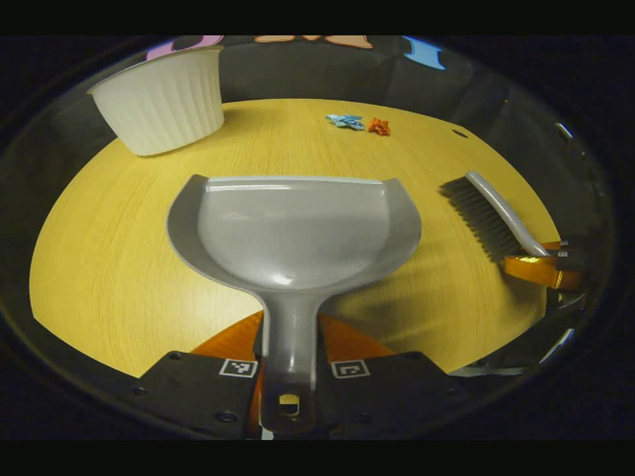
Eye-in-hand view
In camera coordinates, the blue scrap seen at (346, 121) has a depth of 0.37 meters.
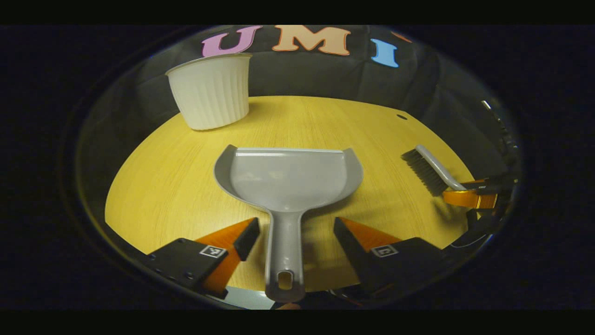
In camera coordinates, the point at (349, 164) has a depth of 0.19 meters.
